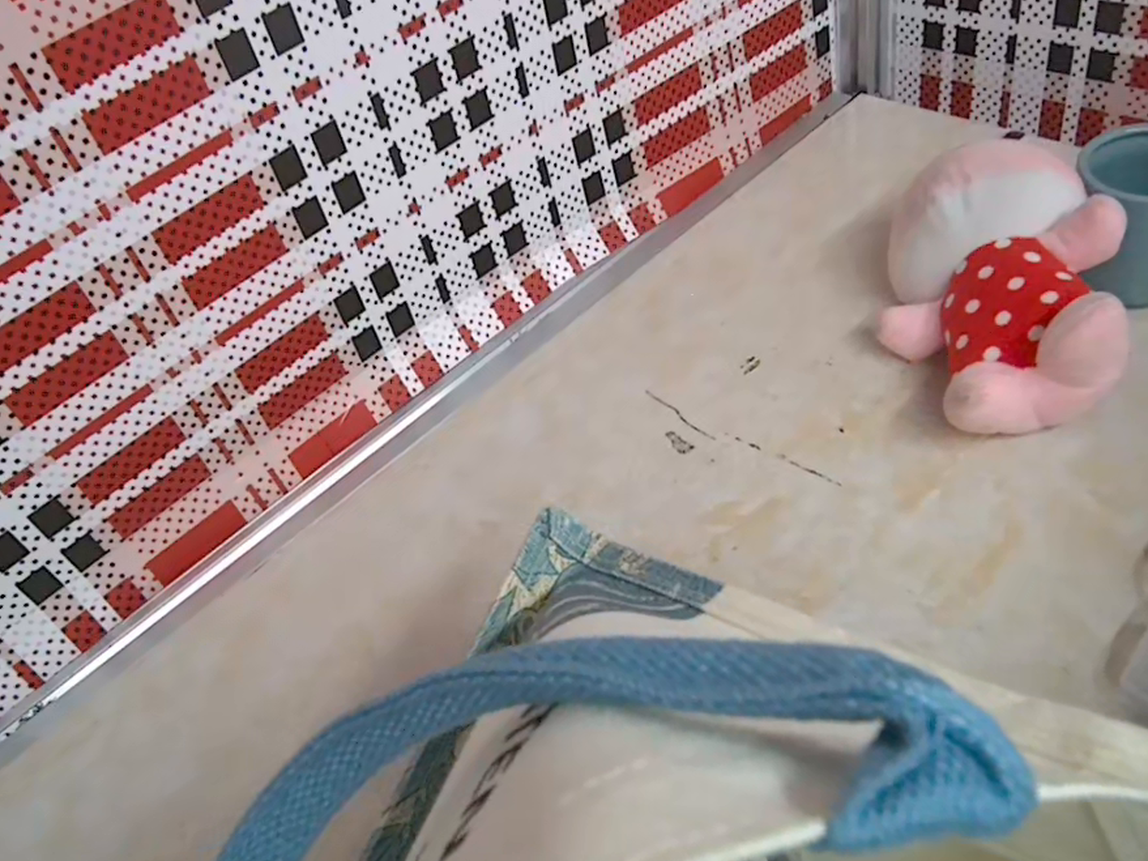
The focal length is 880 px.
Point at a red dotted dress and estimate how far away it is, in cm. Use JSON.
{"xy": [1006, 295], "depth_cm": 47.3}
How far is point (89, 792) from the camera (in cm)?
49.4
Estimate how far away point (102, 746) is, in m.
0.514
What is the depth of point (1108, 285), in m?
0.518
